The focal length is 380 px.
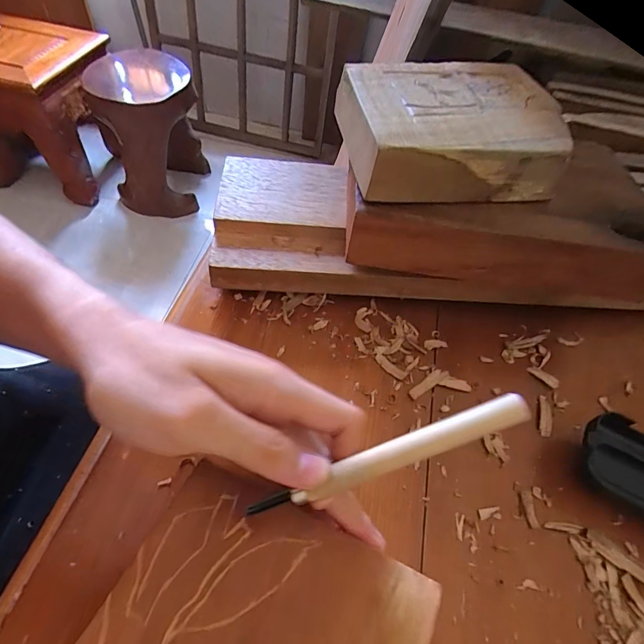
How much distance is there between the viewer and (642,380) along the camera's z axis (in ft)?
0.971

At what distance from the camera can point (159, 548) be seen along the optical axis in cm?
17.9

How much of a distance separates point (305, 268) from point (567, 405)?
0.217 m

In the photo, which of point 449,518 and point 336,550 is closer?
point 336,550

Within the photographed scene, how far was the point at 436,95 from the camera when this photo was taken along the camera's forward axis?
25.4 cm

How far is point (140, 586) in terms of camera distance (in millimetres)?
169

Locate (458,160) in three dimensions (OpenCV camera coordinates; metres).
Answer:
(0.080, -0.095, 0.223)

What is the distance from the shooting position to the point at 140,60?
4.490ft

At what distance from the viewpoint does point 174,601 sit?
0.166m

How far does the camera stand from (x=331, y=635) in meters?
0.158

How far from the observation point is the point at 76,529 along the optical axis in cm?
20.7

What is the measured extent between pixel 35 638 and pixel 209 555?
92 millimetres

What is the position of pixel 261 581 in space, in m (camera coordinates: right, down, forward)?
(-0.027, 0.116, 0.169)

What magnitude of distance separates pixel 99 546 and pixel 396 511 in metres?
0.166

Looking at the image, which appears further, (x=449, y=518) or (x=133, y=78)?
(x=133, y=78)

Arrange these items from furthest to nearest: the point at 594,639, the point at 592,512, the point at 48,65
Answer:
the point at 48,65 > the point at 592,512 > the point at 594,639

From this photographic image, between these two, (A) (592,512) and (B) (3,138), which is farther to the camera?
(B) (3,138)

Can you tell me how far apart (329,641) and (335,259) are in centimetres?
22.6

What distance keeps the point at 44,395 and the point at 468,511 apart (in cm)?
35.8

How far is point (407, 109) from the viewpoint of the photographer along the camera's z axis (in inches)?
9.53

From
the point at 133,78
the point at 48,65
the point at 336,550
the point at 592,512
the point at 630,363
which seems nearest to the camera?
the point at 336,550

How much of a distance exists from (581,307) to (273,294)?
257 mm

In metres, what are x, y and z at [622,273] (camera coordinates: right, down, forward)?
(0.204, -0.033, 0.257)
